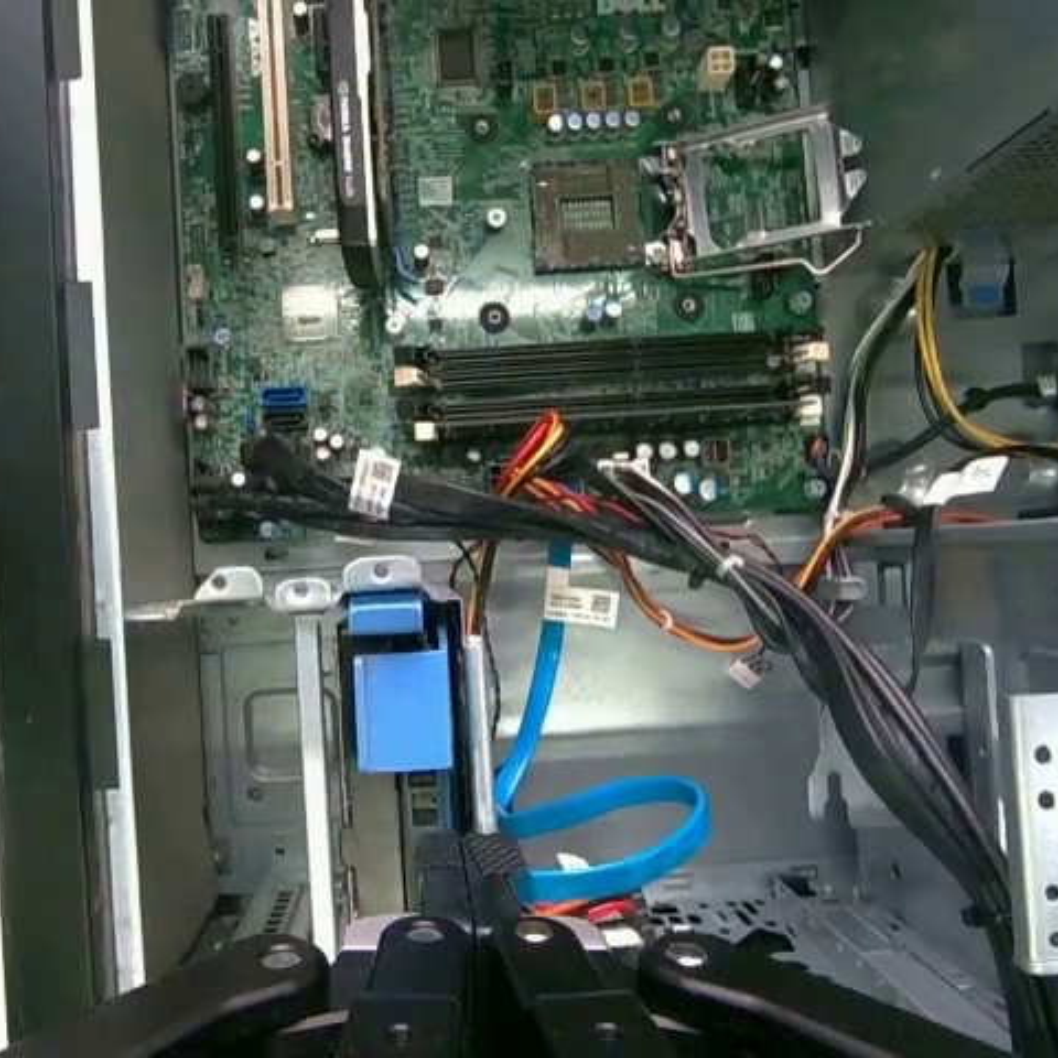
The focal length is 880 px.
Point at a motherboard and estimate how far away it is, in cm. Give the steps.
Pixel: (468, 214)
Edge pixels: (181, 257), (807, 257)
Apparent size = 807 - 181 = 626 px
Physical size: about 23.7 cm
Distance = focal length * physical size / apparent size = 880 * 23.7 / 626 = 33.3 cm
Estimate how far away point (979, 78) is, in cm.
24.7
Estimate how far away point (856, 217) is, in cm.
31.2
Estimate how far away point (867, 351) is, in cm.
32.7
